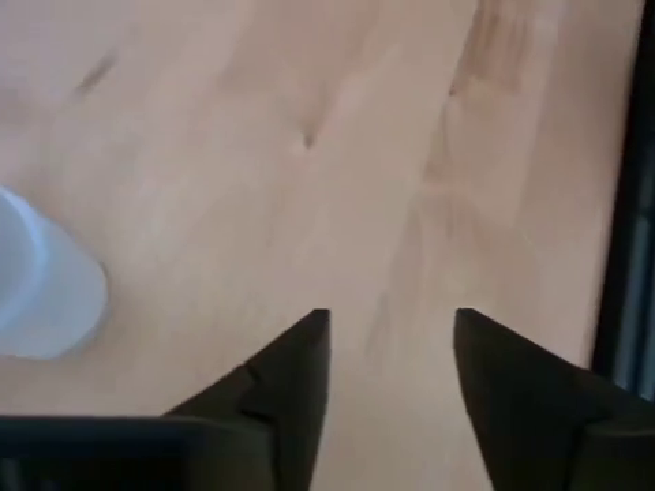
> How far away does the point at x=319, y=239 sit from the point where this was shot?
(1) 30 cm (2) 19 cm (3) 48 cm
(2)
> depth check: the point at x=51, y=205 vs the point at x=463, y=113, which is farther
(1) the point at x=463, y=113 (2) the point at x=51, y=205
(1)
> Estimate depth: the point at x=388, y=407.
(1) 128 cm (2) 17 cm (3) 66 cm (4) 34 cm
(2)
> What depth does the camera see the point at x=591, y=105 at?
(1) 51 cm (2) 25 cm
(2)
